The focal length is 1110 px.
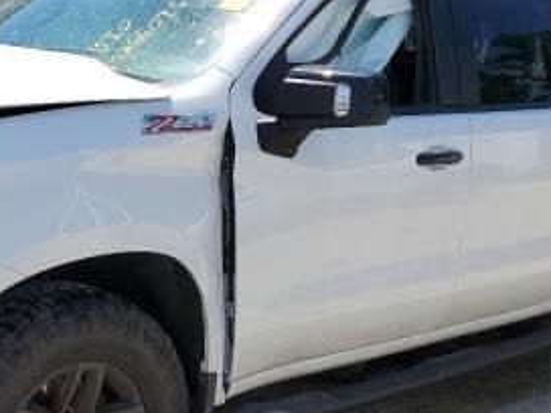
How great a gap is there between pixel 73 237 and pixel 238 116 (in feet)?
2.37

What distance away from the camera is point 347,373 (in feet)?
14.5

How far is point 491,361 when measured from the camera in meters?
4.85

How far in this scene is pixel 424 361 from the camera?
472 centimetres

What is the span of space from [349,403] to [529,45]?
1829 millimetres

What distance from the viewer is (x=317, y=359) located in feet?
13.3

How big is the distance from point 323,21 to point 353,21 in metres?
0.20

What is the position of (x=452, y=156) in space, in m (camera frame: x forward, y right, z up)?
(4.31, 0.66, 0.18)

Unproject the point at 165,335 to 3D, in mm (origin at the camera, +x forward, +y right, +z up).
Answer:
(3376, -337, -394)

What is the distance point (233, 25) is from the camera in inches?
147

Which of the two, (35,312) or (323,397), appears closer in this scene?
(35,312)

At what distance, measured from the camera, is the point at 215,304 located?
11.5ft

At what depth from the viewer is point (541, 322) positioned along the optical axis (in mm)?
5577

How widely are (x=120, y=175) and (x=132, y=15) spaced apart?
3.32ft

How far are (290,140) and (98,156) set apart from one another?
73 cm

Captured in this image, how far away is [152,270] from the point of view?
3407 millimetres

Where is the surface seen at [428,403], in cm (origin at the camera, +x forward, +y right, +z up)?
(518, 70, -91)

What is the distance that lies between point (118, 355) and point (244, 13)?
1.26 m

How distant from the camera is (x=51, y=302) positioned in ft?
10.1
